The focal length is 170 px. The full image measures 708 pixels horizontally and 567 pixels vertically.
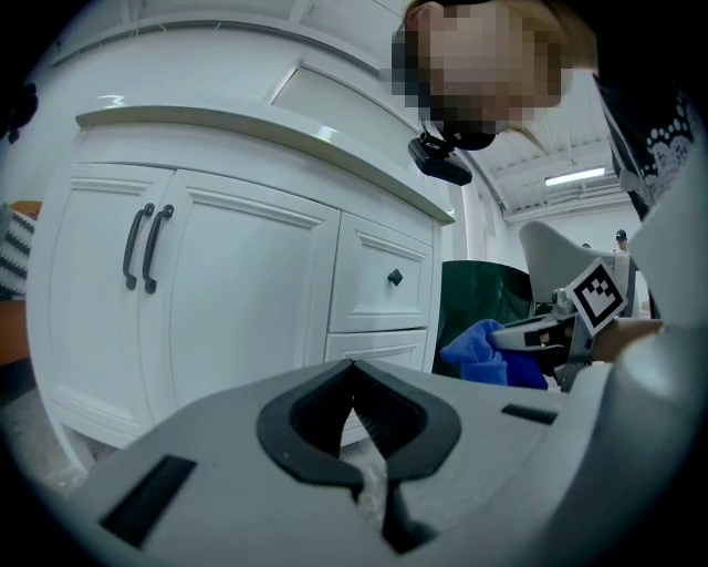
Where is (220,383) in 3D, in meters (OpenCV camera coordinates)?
(-0.197, 0.156, 0.189)

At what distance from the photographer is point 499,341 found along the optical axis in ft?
0.586

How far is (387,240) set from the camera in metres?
0.354

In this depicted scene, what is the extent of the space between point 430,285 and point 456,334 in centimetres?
59.4

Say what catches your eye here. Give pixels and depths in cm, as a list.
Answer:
- pale countertop (277, 131): 21.4 cm

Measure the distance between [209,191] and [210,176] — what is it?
26mm

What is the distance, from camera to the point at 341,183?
30.2cm

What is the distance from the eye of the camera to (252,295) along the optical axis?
0.225m

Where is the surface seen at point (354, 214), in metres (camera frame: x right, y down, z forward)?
(0.005, -0.130, 0.315)

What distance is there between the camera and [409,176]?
35.0cm

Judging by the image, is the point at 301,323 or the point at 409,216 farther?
the point at 409,216

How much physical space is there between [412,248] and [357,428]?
440 mm

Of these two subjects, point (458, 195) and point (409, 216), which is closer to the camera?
point (409, 216)

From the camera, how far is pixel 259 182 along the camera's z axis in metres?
0.226

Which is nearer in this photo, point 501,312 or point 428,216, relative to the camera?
point 428,216

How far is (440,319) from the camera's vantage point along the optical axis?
0.855m

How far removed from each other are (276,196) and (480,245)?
2575 mm

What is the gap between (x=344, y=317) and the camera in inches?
11.65
